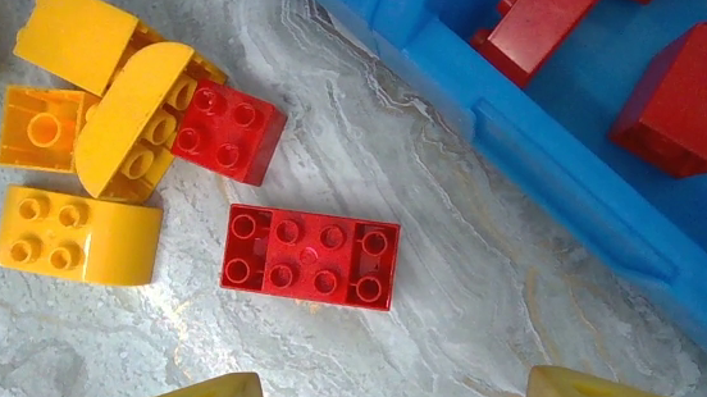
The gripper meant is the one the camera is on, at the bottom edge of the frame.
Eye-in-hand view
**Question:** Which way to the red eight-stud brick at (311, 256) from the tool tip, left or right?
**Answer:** left

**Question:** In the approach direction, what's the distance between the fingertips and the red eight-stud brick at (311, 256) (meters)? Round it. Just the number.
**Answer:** 0.09

